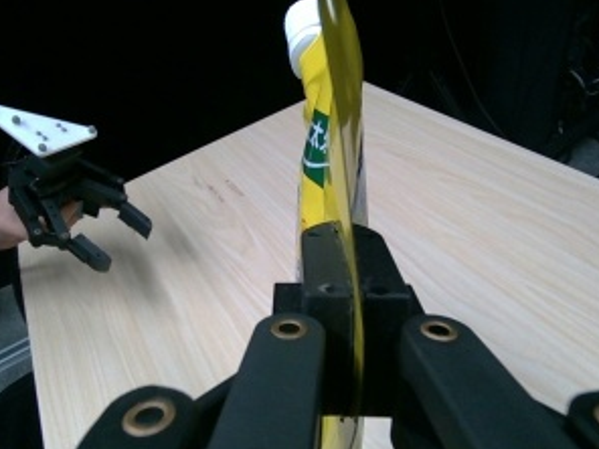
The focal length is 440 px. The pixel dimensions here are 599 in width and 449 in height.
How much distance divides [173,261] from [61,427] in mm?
198

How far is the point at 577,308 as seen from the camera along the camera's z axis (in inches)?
14.65

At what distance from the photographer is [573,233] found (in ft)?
1.420

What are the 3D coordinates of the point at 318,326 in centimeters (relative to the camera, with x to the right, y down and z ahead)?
(0.3, 1.6, 7.0)

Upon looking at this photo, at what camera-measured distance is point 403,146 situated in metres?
0.597

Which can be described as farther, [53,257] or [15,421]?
[53,257]

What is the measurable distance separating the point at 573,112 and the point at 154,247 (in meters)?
1.522

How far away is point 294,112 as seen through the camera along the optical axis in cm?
72.5

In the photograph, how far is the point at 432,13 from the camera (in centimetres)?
144.8

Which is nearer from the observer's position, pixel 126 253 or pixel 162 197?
pixel 126 253

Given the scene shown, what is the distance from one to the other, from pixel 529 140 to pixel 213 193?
1.282m

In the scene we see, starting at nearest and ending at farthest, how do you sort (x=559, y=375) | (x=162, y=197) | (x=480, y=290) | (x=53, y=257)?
(x=559, y=375) < (x=480, y=290) < (x=53, y=257) < (x=162, y=197)

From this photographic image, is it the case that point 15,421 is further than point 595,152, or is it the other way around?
point 595,152

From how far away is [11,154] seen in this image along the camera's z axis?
0.415 metres

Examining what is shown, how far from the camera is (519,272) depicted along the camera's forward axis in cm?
41.1

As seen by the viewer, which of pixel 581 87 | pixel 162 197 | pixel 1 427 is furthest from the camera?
pixel 581 87

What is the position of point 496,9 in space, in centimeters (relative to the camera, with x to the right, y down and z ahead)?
(60.3, -66.0, 134.5)

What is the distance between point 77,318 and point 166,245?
126 mm

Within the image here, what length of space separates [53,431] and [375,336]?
0.405 m

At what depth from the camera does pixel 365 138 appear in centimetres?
62.8

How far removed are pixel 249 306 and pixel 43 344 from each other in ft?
0.725

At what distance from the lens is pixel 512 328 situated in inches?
14.54

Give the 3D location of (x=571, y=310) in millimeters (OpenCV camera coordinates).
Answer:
(229, 73, 372)
